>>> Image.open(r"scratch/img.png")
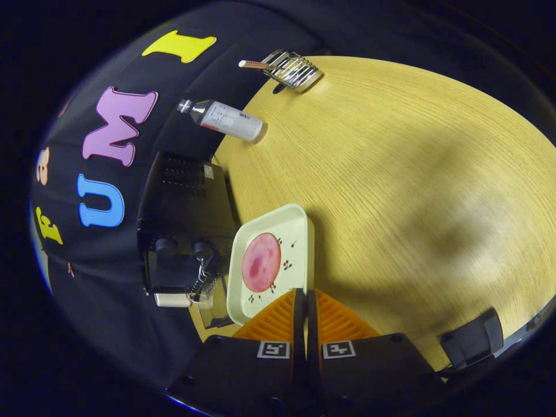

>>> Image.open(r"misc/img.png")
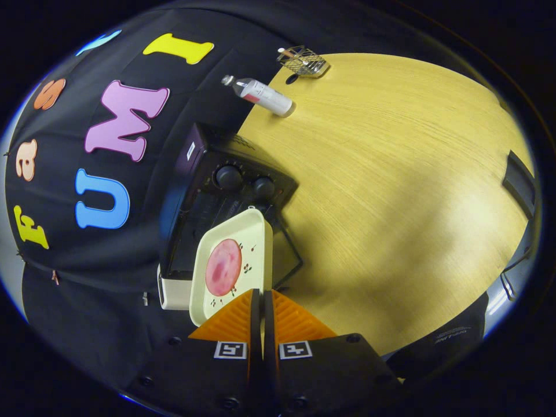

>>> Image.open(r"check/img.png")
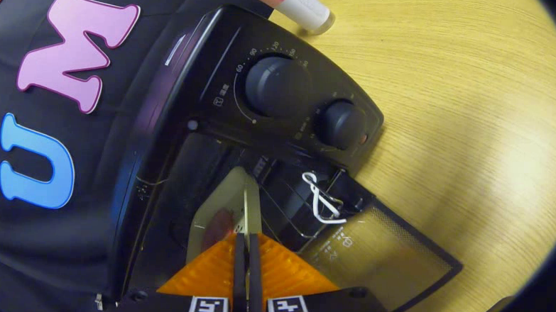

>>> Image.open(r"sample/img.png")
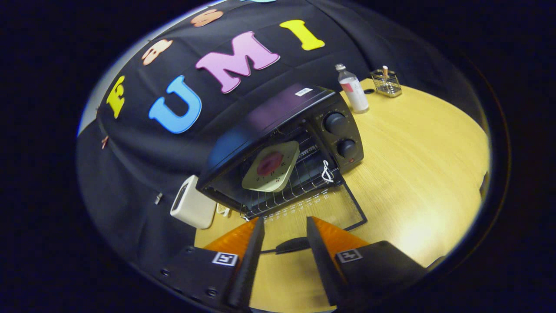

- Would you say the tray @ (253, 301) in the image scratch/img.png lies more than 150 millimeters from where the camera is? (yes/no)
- yes
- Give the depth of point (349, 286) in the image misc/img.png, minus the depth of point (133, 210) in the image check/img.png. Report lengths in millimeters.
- 100 millimeters
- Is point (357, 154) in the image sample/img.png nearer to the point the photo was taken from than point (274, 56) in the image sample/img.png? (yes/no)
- yes
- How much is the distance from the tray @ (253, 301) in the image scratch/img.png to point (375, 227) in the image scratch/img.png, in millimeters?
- approximately 174 millimeters
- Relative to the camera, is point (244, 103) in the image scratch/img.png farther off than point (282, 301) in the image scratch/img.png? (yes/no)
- yes
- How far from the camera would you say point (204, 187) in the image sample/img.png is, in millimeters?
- approximately 245 millimeters
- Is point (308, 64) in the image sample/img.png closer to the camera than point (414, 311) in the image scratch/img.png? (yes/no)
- no
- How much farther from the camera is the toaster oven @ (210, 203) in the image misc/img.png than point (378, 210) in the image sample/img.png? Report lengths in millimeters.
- 100 millimeters
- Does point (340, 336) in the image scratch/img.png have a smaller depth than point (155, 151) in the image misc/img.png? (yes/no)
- yes
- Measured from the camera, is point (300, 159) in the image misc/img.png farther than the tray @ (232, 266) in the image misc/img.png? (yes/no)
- yes
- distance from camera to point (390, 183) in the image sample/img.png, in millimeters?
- approximately 200 millimeters
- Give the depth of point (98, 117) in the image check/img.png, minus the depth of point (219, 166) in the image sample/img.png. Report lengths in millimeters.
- 284 millimeters
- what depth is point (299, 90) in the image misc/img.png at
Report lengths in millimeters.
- approximately 433 millimeters
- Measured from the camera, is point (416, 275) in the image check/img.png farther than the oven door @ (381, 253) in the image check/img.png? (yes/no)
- no
